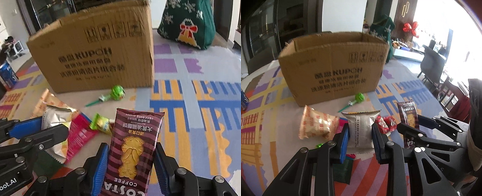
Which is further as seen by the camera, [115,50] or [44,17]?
[44,17]

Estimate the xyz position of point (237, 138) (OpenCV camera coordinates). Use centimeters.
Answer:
(18.2, 5.8, 13.8)

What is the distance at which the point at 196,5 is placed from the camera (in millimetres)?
242

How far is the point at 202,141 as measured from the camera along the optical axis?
155mm

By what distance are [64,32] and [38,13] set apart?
6.531 feet

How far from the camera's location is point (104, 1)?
2669 millimetres

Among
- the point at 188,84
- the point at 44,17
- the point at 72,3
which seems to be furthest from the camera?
the point at 44,17

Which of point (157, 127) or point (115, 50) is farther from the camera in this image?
point (115, 50)

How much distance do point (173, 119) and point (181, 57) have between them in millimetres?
194

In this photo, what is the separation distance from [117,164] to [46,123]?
0.271 ft

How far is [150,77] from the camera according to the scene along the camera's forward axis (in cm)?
22.6

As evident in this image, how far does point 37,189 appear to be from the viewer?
0.050 meters

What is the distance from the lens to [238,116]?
0.532 feet

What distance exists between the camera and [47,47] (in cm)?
20.0

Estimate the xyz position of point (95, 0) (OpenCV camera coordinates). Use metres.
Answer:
(-0.683, -2.550, 2.728)

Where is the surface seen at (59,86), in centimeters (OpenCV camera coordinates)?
(-13.8, -2.8, 27.8)

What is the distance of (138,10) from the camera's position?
143mm

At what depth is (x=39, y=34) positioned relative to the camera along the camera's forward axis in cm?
22.8

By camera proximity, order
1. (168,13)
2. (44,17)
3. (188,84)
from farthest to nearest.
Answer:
(44,17)
(168,13)
(188,84)

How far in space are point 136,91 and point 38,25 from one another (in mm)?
2082

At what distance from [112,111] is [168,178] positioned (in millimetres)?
172

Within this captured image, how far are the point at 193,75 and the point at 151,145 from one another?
0.719 ft

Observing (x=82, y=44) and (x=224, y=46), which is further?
(x=224, y=46)
